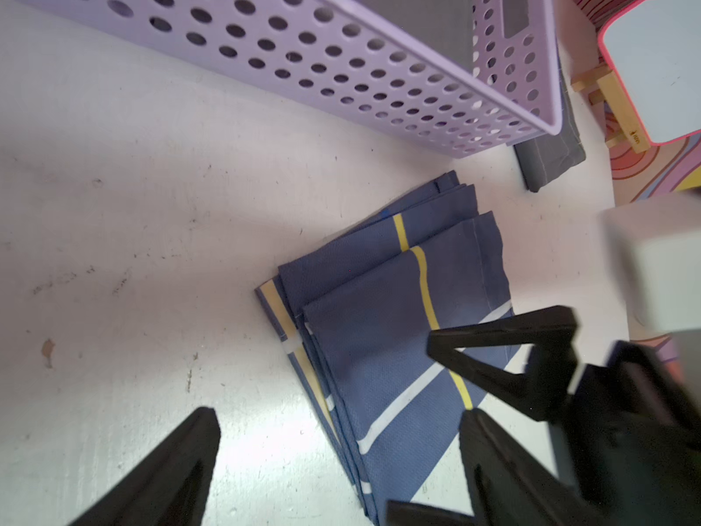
| depth of the spot at pixel <200, 26> (centimetres) | 12.9 |
| measured depth of the spot at pixel <314, 197> (centimetres) | 19.5 |
| the spot at pixel <98, 472> depth estimate (centimetres) | 12.2 |
| camera range to the spot at pixel <409, 489> (centimetres) | 22.3 |
| the spot at pixel <371, 126> distance from lens (centimetres) | 22.1 |
| the spot at pixel <200, 26>–the spot at pixel <88, 312> distance (centimetres) | 13.0 |
